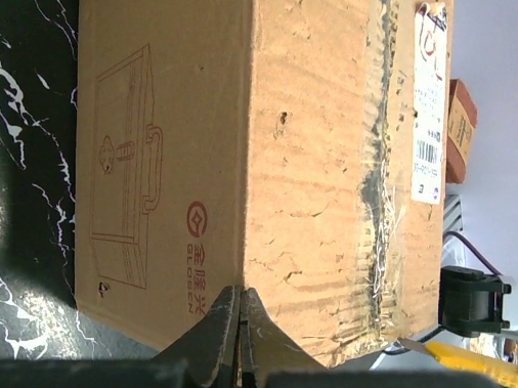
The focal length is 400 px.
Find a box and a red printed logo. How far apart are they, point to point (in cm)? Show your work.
Box: pixel (249, 153), depth: about 14.0 cm
Red printed logo: pixel (197, 214), depth: about 15.7 cm
Gap across the image: about 2.9 cm
Depth gap = 15.7 - 14.0 = 1.7 cm
Total distance = sqrt(gap across the image^2 + depth gap^2) = sqrt(2.9^2 + 1.7^2) = 3.4 cm
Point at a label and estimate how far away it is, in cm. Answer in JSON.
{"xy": [431, 24], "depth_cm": 23.5}
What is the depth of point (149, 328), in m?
0.19
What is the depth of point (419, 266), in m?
0.23
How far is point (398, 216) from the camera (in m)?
0.21
